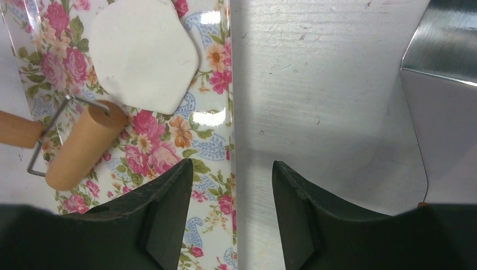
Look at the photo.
Query: Suppose a robot drags the brown wooden roller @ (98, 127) a little to the right. Relative to the image, is that toward the centre or away from the centre?
Result: toward the centre
Query: If we cropped this photo down to only its right half, would the dough still be in it?
Result: no
Query: Trimming the image from the bottom edge upward, which of the dough or the brown wooden roller stays visible longer?
Result: the dough
Query: A crop window starts centred on the image; to move it farther from the floral tray @ (161, 139), should it slide right or left?
Result: right
Query: Seen through the front of a slide of this image, which side holds the brown wooden roller, right or left?
Result: left
